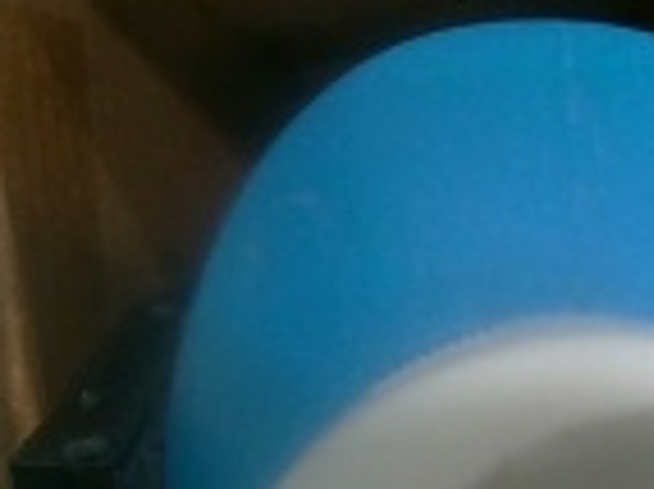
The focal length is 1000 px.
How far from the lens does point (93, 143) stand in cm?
11.7

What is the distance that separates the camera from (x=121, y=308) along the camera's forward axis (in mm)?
100

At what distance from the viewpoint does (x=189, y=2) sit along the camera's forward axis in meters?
0.15

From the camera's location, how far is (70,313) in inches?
3.52

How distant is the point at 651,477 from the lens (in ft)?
0.17

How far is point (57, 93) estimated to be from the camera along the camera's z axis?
0.11 m
